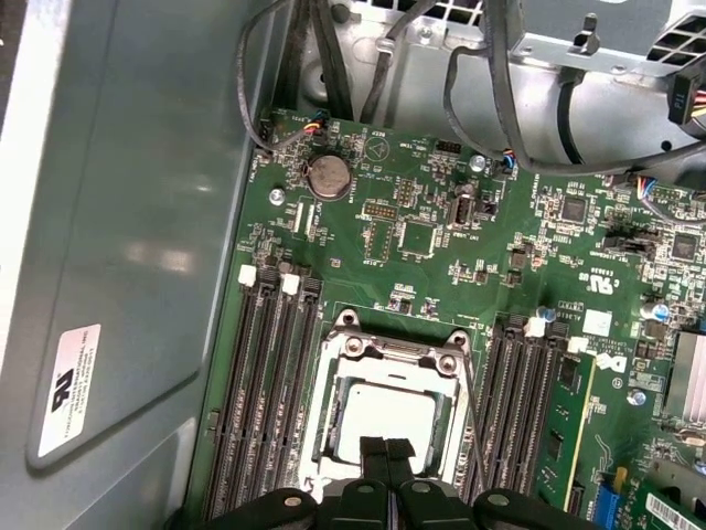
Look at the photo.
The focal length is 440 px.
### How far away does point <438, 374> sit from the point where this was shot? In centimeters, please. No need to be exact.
21 cm

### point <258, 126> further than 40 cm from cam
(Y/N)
N

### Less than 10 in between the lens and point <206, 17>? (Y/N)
Y

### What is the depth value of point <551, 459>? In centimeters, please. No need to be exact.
20 cm

